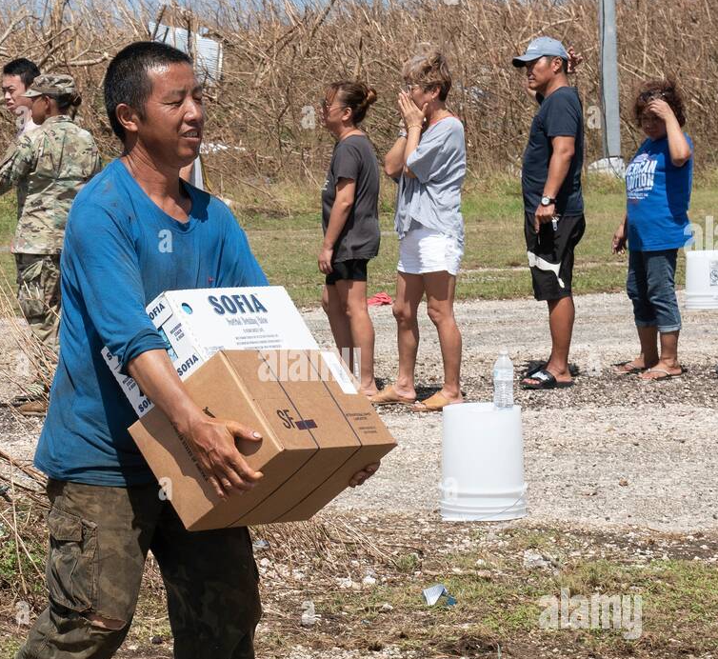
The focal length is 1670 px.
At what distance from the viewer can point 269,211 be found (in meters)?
27.1

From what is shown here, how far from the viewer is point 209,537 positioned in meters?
4.15

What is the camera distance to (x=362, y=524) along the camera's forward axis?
7.45m

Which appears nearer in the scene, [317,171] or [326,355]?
[326,355]

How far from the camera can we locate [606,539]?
7.26 m

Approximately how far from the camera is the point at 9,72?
400 inches

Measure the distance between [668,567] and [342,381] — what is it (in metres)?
3.08

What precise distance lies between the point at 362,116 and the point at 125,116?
20.8ft

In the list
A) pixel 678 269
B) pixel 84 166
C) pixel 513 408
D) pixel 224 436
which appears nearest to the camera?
pixel 224 436

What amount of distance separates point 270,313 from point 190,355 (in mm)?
310

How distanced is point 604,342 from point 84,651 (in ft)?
32.4

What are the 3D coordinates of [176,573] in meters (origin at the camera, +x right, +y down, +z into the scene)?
(-0.46, 0.62, 4.18)

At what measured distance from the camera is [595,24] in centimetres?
3282

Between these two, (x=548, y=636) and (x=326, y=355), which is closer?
(x=326, y=355)

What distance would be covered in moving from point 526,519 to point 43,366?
233 cm

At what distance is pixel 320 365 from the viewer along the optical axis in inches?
163

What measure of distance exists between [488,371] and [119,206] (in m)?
8.17

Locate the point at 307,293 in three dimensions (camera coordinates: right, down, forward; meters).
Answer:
(-0.52, -0.36, 16.75)

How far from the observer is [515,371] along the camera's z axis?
1202 centimetres

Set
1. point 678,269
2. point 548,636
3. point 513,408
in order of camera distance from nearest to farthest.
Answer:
point 548,636
point 513,408
point 678,269

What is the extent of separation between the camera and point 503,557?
6.95m

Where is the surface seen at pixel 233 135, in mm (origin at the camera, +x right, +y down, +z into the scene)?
(-2208, -3409, 29508)
